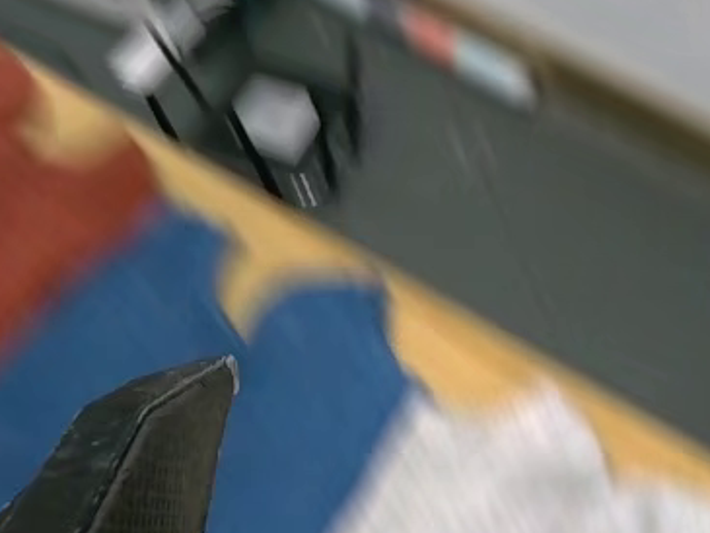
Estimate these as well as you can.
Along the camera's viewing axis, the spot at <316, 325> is 0.361 metres out.
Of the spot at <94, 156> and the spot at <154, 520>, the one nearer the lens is the spot at <154, 520>.
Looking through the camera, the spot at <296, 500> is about 0.317 metres away.
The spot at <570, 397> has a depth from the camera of 0.332 metres.
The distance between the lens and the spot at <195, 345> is 0.358 metres.
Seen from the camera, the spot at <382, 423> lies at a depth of 0.335 metres.
